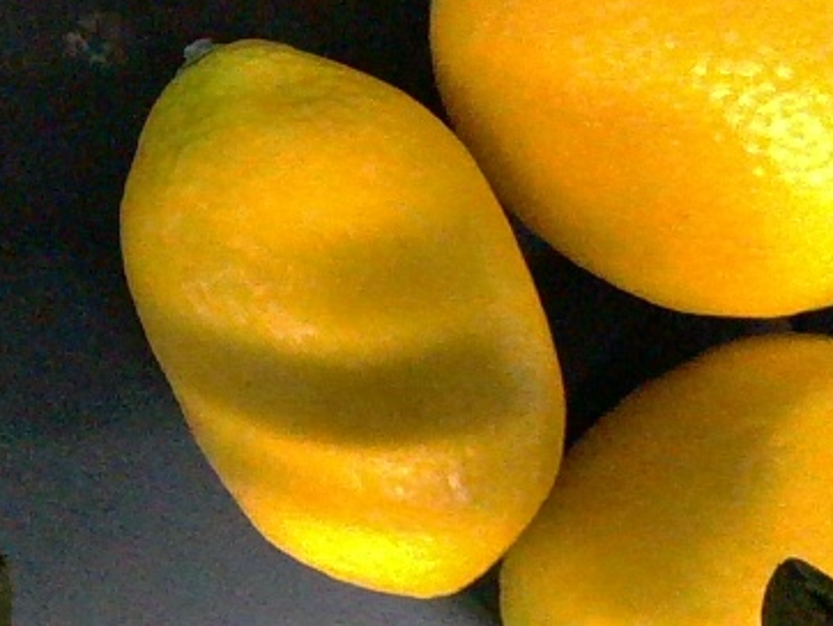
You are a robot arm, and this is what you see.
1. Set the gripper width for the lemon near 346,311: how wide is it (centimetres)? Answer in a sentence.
The lemon near 346,311 is roughly 5.2 cm across.
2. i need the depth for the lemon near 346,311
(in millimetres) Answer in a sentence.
The distance between the lens and the lemon near 346,311 is 113 mm.
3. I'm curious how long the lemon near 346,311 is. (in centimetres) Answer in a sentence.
A ruler laid along the lemon near 346,311 would read about 8.2 cm.
